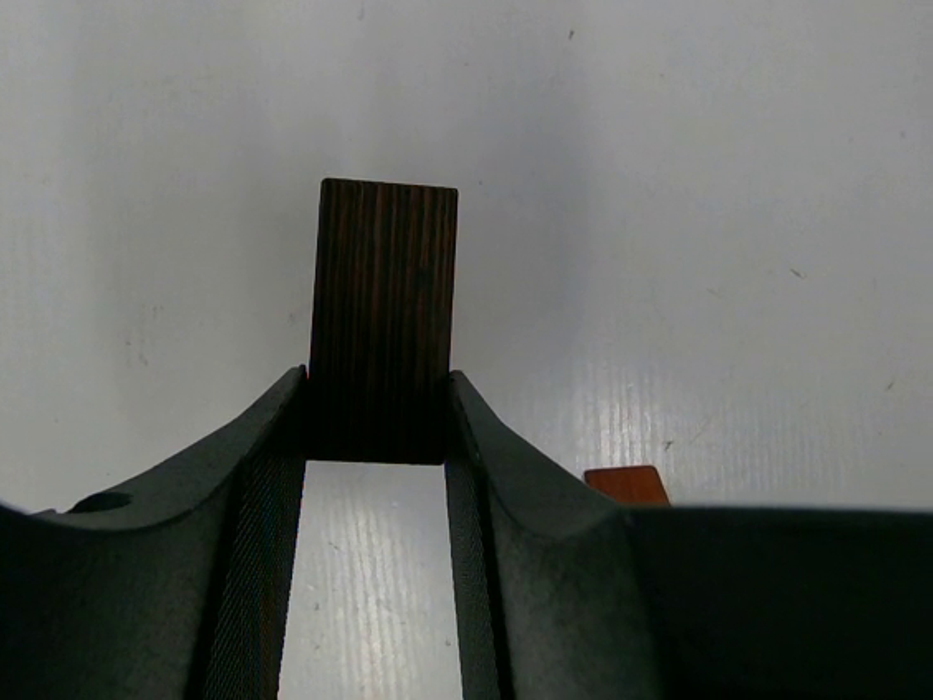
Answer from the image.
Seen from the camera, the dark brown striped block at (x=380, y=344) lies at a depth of 13.7 centimeters.
